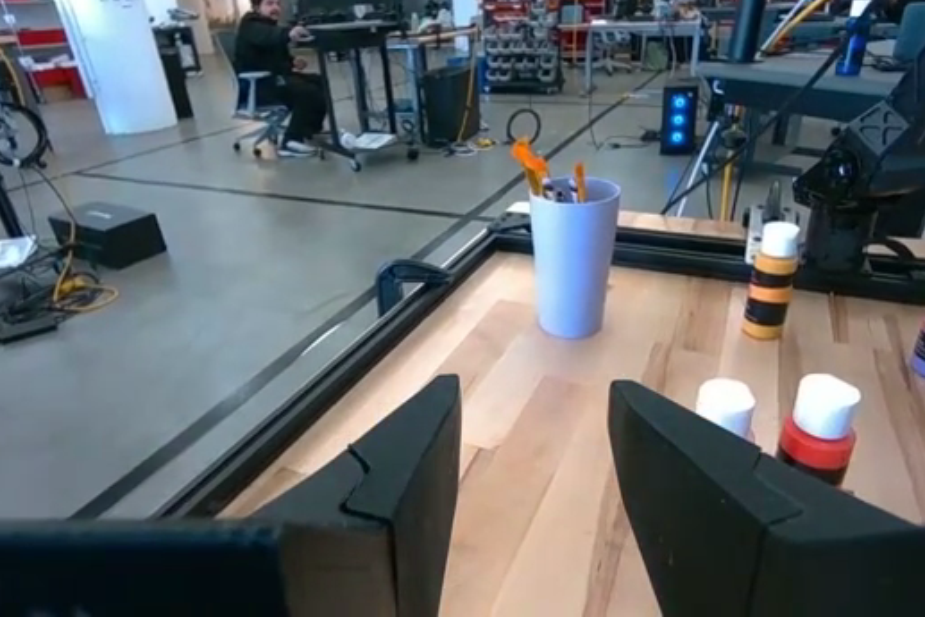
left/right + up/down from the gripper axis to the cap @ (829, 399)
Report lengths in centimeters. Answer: right by 15.7 centimeters, down by 8.5 centimeters
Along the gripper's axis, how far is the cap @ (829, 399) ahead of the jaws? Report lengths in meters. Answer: approximately 0.150 meters
